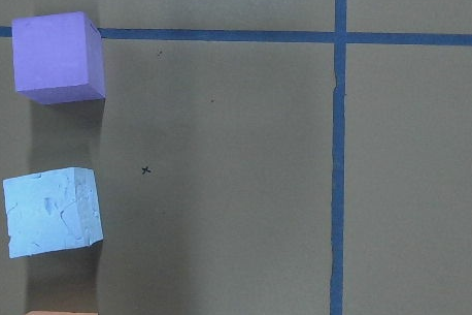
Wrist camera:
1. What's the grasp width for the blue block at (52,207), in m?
Maybe 0.076 meters.
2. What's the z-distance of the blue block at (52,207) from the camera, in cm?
Depth: 36.7 centimeters.
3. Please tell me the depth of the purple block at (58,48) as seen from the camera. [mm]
Looks like 378 millimeters.
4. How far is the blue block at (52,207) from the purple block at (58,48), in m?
About 0.125 meters apart.
